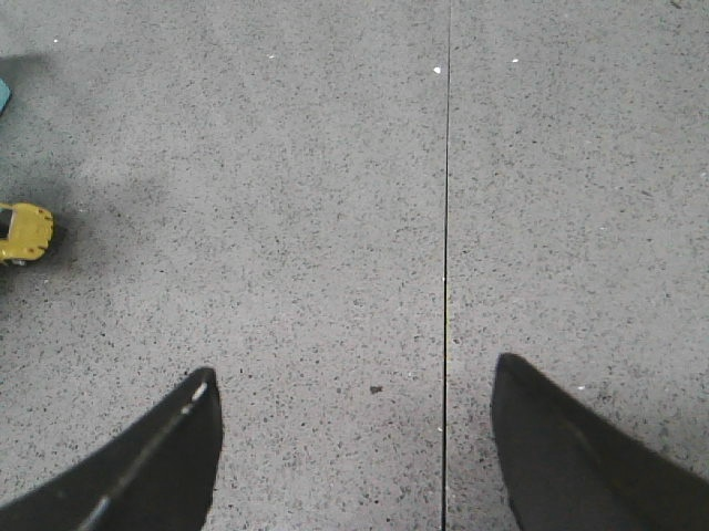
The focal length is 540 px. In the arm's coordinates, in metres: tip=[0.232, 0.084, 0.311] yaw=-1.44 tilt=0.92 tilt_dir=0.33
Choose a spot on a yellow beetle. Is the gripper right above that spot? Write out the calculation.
Yellow beetle: pixel (26, 224)
Where the gripper would land: (468, 504)
Gap right in the image: about -0.293 m
Gap up in the image: about 0.197 m
Image right, in the arm's axes = (cos(yaw), sin(yaw)) = (cos(-1.44), sin(-1.44)) = (0.130, -0.991)
Image up, in the arm's axes = (-sin(yaw), cos(yaw)) = (0.991, 0.130)
Move = gap right * image right + gap up * image up = -0.293 * (0.130, -0.991) + 0.197 * (0.991, 0.130) = (0.157, 0.316) m
Goal = tip + move = (0.232, 0.084) + (0.157, 0.316) = (0.389, 0.400) m
Distance to move = sqrt(0.157^2 + 0.316^2) = 0.353 m
Lined up (within 0.02 m)? 0.353 >= 0.02, so no
